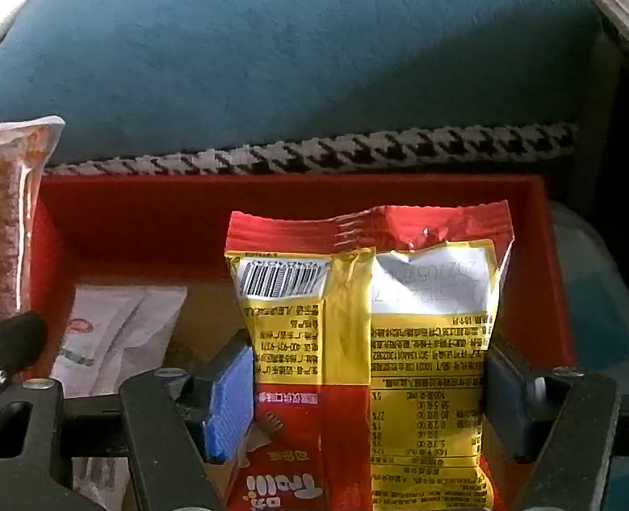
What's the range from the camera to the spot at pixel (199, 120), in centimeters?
Approx. 29.0 cm.

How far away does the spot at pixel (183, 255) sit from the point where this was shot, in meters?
Approx. 0.331 m.

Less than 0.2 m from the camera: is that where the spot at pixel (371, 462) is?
Yes.

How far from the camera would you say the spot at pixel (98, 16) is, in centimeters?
Approx. 27.9 cm.

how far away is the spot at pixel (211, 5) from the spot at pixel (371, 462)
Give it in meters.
Approx. 0.229 m.

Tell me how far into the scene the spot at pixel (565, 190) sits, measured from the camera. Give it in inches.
Approx. 13.3 in.

